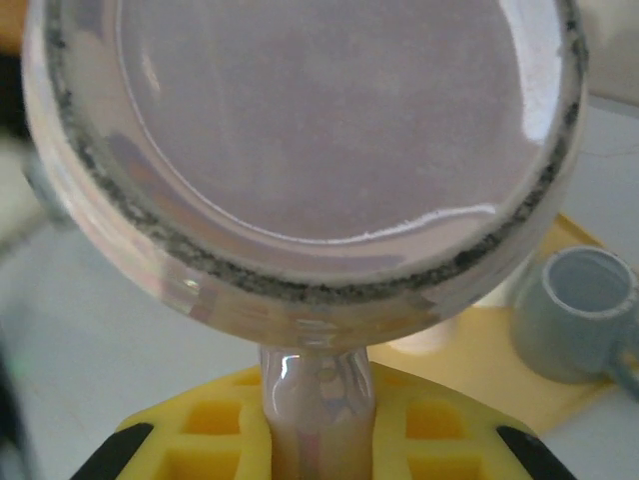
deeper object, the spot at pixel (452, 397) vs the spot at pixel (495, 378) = the spot at pixel (495, 378)
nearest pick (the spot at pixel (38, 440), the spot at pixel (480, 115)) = the spot at pixel (480, 115)
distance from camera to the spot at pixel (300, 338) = 0.056 meters
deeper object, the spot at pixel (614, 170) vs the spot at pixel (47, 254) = the spot at pixel (47, 254)
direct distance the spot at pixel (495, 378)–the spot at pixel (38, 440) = 0.484 meters
